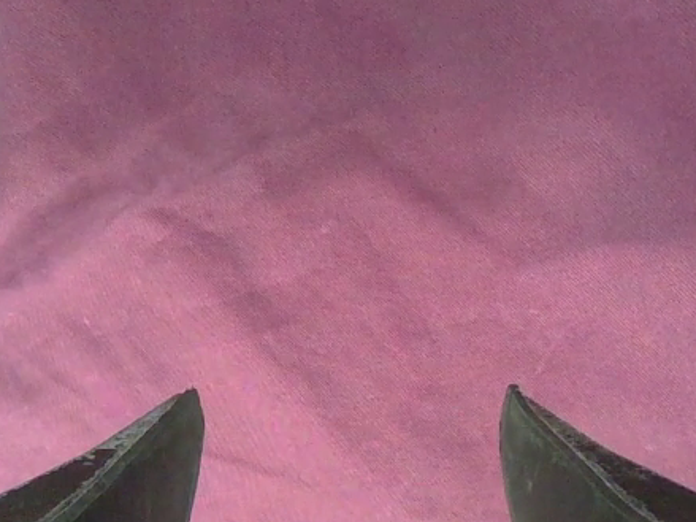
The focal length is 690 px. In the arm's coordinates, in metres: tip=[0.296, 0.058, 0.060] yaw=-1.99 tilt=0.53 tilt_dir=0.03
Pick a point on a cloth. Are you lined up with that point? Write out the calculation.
Cloth: at (362, 183)
Spot straight below the gripper: (391, 321)
Error right in the picture ≈ -0.009 m
Error up in the picture ≈ 0.039 m
Picture right, in the arm's axes = (cos(yaw), sin(yaw)) = (cos(-1.99), sin(-1.99)) = (-0.407, -0.913)
Picture up, in the arm's axes = (-sin(yaw), cos(yaw)) = (0.913, -0.407)
Move = error right × picture right + error up × picture up = -0.009 × (-0.407, -0.913) + 0.039 × (0.913, -0.407) = (0.039, -0.008) m
Target = tip + move = (0.296, 0.058) + (0.039, -0.008) = (0.335, 0.050) m
Length of the move = √(0.039² + (-0.008)²) = 0.040 m
Lined up (within 0.02 m)? 0.040 ≥ 0.02, so no
